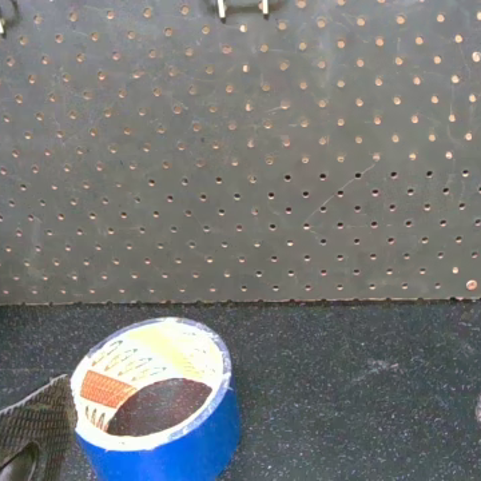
If the camera image were accidentally flipped horizontally twice, which side of the gripper would the blue tape seen at (191, 456) be on, left or right? Answer: left
In the camera view, is neither 'the gripper is right of the tape roll seen at (152, 385)' nor 'the tape roll seen at (152, 385) is left of the gripper' false? Answer: yes
If the camera had to dodge the pegboard seen at (342, 148), which way should it dodge, left or right? Answer: left
If the camera wanted to lean toward the tape roll seen at (152, 385), which way would it lean, right or left? Answer: left
To spot the pegboard seen at (342, 148) near the beginning of an edge-to-edge sweep of the photo, should the sweep begin at the right or left edge? Answer: right
